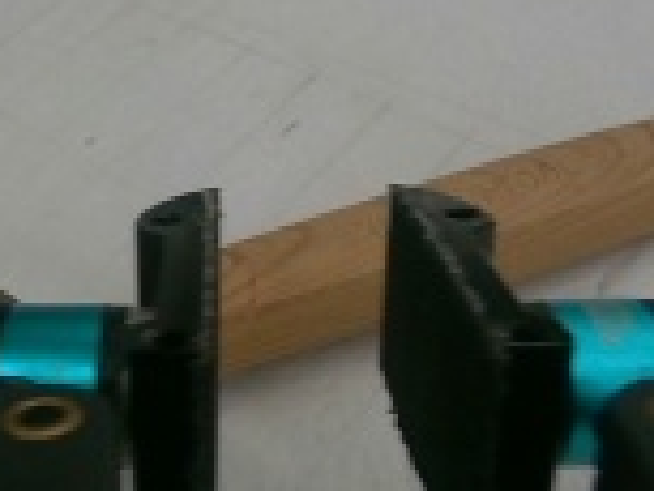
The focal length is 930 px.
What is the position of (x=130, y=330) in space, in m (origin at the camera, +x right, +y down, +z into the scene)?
(-0.017, 0.007, 0.077)

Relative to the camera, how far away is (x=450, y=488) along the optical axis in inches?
3.38

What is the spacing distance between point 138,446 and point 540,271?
4.04 inches

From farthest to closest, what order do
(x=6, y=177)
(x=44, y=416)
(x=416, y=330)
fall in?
(x=6, y=177) > (x=416, y=330) > (x=44, y=416)

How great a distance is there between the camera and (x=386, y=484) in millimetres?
145

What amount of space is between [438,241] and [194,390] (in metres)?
0.029

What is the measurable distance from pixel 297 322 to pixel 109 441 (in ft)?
0.275

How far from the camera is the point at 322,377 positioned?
0.158 metres

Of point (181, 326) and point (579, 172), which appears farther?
point (579, 172)

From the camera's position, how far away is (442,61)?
0.209 m

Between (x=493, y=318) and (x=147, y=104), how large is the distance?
146mm

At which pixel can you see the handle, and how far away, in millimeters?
[553,211], 158 millimeters

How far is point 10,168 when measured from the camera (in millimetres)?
198

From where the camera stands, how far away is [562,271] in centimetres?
16.9

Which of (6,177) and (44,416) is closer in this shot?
(44,416)

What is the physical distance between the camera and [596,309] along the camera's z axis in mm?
85

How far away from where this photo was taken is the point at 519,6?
8.69 inches

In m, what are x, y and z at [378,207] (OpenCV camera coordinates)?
(0.008, -0.006, 0.157)
